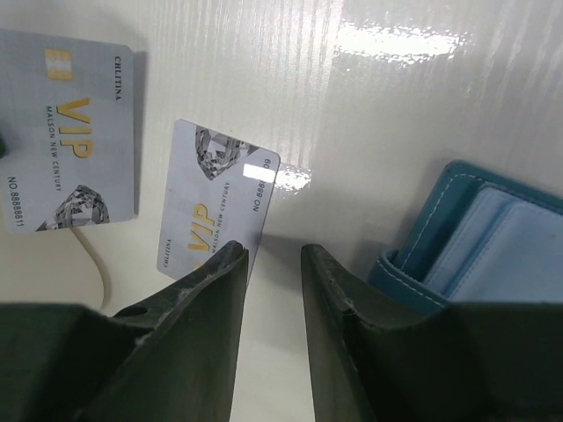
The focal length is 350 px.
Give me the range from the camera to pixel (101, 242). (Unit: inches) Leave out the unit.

7.9

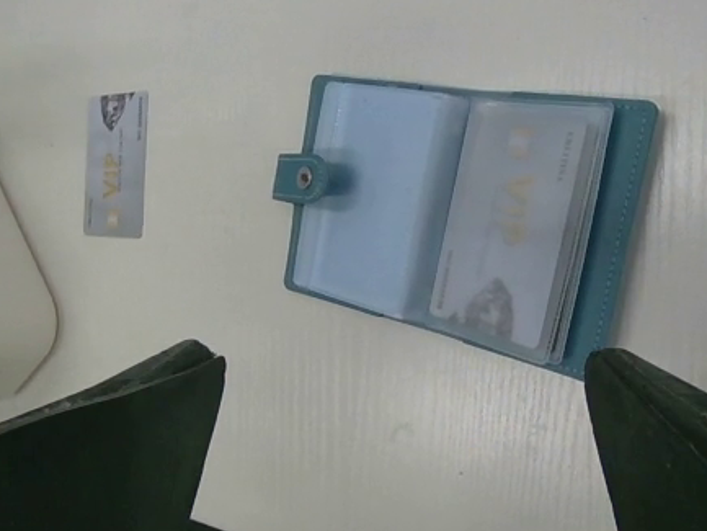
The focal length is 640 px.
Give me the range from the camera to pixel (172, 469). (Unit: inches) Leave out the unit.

4.8

